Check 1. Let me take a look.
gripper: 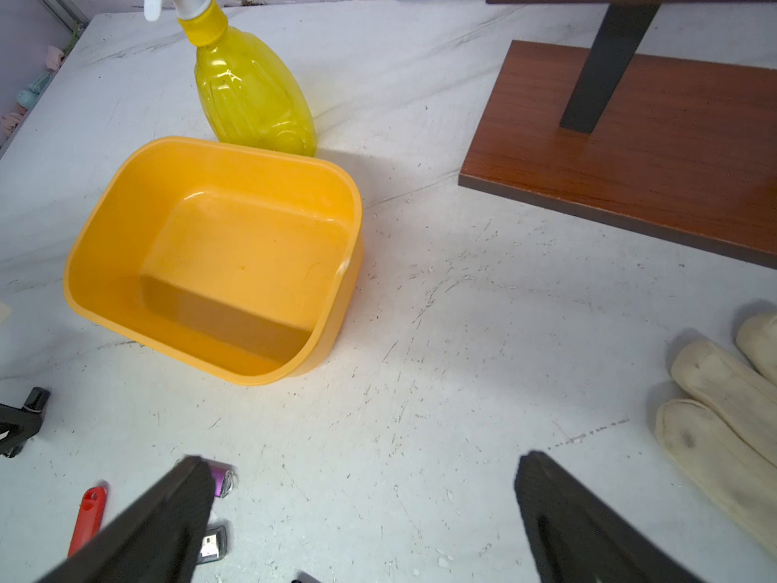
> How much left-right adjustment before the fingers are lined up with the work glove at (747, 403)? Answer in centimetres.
right 23.1 centimetres
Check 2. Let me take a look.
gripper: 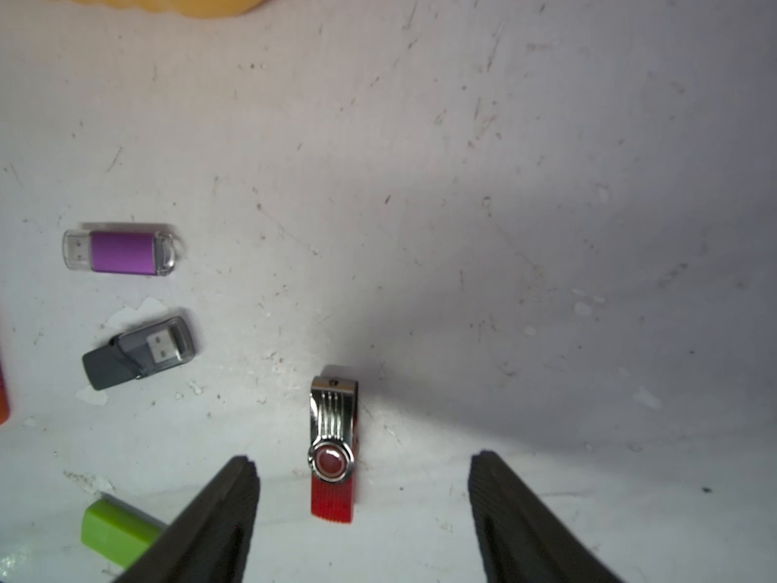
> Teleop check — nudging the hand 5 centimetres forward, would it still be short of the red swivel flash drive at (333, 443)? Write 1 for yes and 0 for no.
0
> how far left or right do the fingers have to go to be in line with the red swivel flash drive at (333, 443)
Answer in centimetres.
left 1.2 centimetres
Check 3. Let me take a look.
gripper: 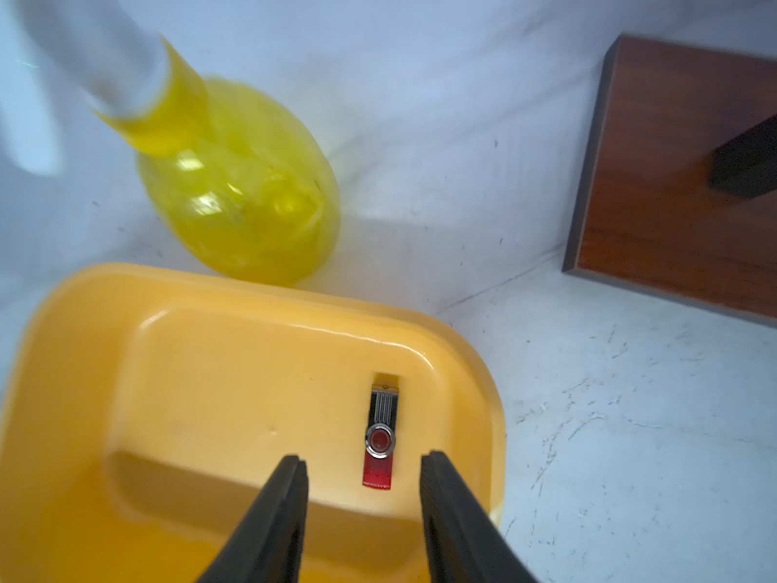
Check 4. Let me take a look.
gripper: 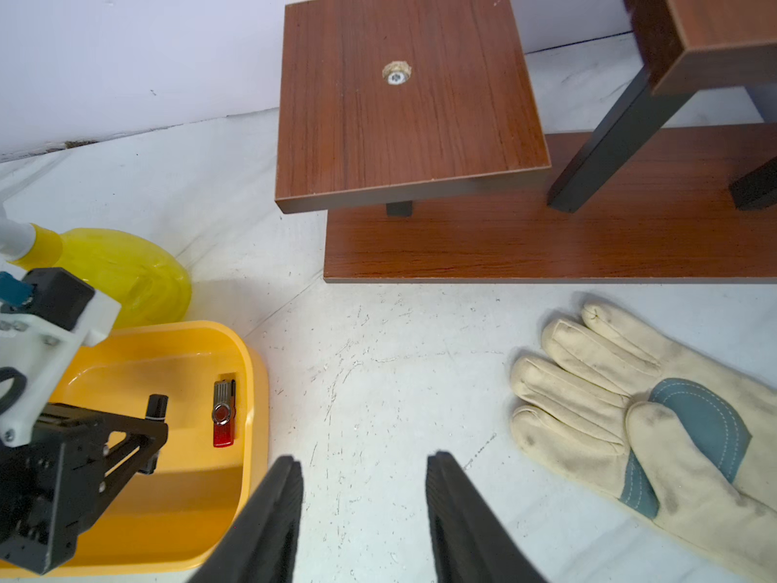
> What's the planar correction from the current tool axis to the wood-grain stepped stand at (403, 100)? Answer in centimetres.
right 2.4 centimetres and up 9.3 centimetres
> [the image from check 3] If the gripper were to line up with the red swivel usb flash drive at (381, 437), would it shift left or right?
right
